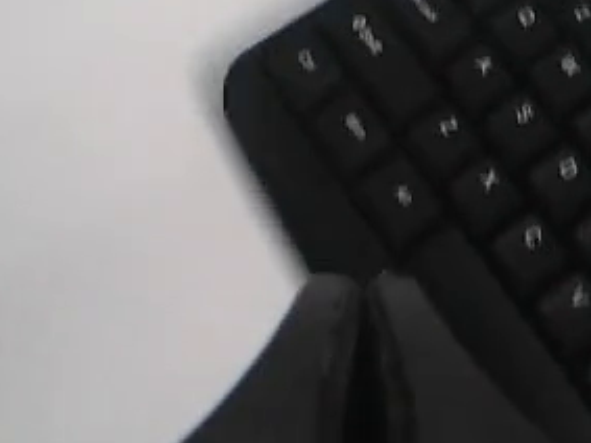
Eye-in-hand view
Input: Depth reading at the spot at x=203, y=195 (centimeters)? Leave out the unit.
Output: 30
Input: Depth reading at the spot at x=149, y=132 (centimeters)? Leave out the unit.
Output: 31
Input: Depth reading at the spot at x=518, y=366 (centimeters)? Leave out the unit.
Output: 26
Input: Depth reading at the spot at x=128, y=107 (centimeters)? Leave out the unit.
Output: 31
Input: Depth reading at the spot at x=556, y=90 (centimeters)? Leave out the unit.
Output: 28
